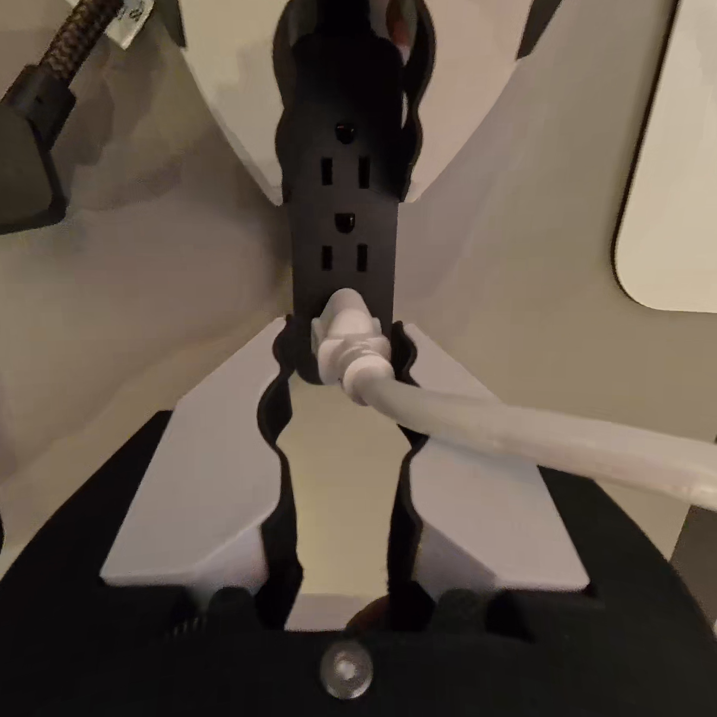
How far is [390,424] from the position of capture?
211 millimetres

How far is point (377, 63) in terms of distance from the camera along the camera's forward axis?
0.142 metres

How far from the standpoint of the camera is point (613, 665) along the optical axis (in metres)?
0.054

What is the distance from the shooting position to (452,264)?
0.625ft

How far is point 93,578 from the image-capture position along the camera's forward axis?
0.060m

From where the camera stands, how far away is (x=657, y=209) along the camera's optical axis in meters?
0.190

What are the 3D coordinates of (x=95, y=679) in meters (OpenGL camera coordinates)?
(-0.029, -0.036, -0.047)

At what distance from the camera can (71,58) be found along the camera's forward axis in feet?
0.429

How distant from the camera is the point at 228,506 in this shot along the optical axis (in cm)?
7.2

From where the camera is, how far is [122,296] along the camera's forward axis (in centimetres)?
17.8

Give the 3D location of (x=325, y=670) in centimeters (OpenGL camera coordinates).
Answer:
(-0.4, -3.6, -4.9)
